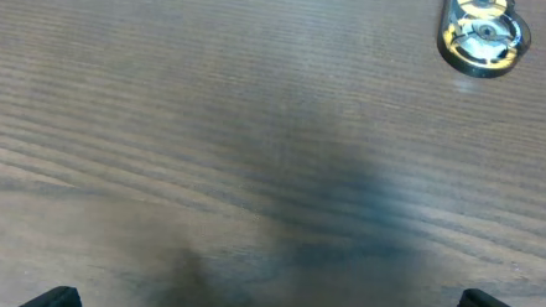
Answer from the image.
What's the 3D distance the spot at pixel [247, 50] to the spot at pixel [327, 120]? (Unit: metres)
About 0.066m.
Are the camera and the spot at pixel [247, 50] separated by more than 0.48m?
Nope.
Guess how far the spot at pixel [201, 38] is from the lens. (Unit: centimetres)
That's 24.1cm.
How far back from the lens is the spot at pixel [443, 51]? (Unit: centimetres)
I'd say 23.6cm.
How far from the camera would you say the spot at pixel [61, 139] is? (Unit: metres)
Close to 0.207m.
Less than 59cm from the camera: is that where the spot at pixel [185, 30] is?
Yep.
